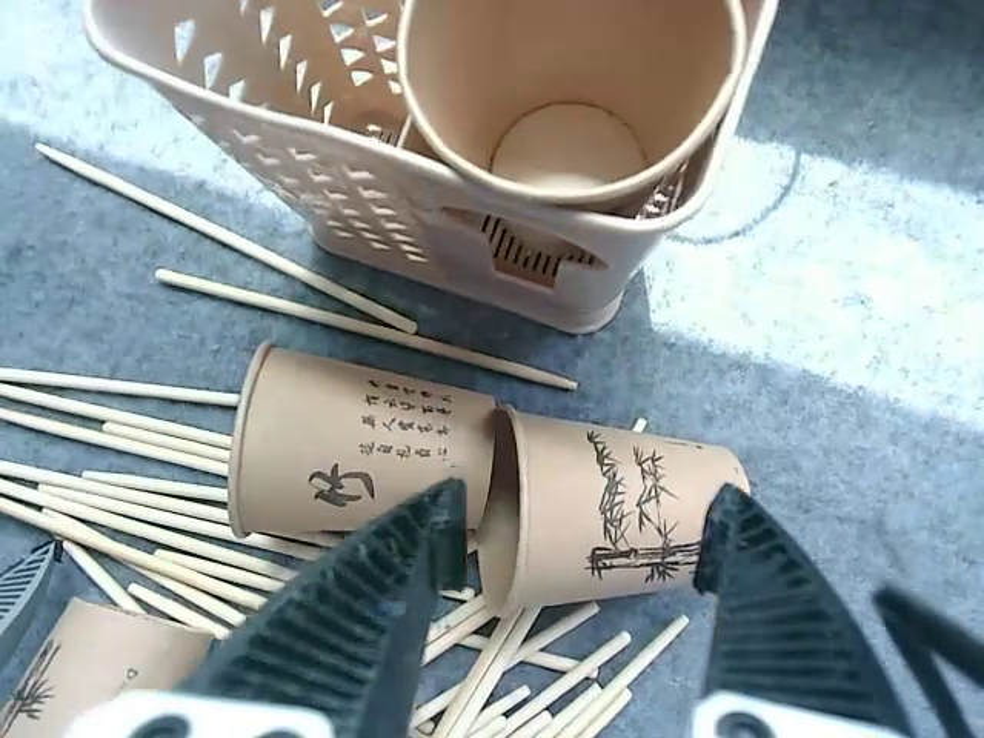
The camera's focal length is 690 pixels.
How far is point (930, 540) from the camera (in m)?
0.293
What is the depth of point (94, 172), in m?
0.311
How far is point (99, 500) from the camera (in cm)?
29.6
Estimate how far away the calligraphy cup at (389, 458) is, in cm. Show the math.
Physical size ≈ 8.6 cm
Edges: (234, 436), (490, 473)
Size in pixels = √((490 - 234)² + (473 - 436)²) = 259 px
Depth = focal length · physical size / size in pixels = 690 · 8.6 / 259 = 22.9 cm
